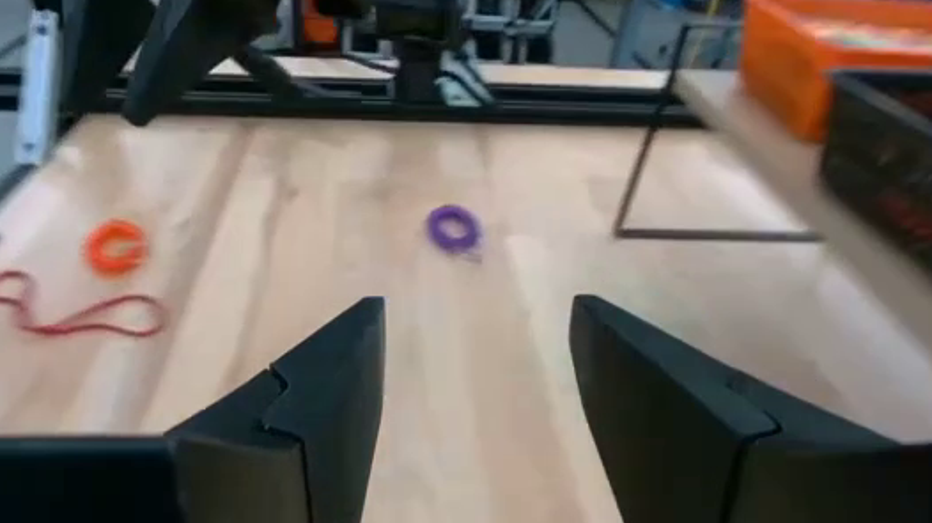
- How far are the tips of the gripper jaws from the orange bin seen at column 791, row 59? Measure in meters.
- The orange bin is located 0.308 m from the end effector's fingertips.
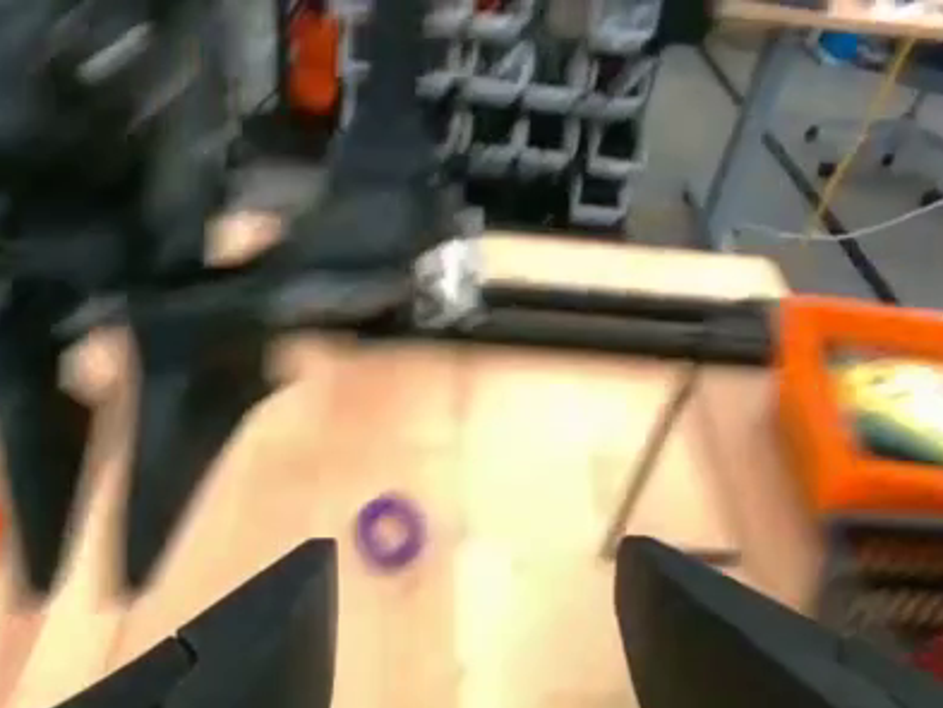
- How far are the tips of the gripper jaws from the orange bin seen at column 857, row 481? Measure in meters.
- The orange bin is located 0.207 m from the end effector's fingertips.
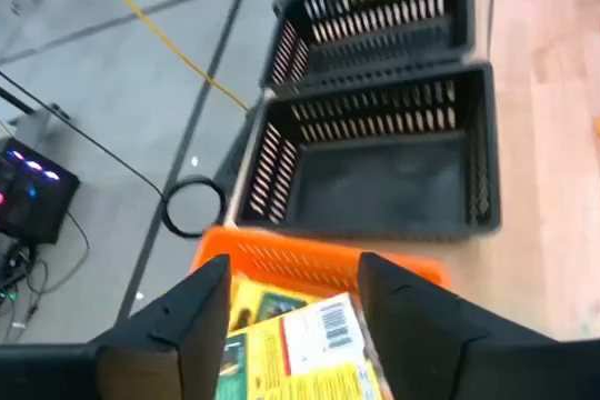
- How far are the tips of the gripper jaws from the orange bin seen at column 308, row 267? Measure in meters.
- The orange bin is located 0.120 m from the end effector's fingertips.
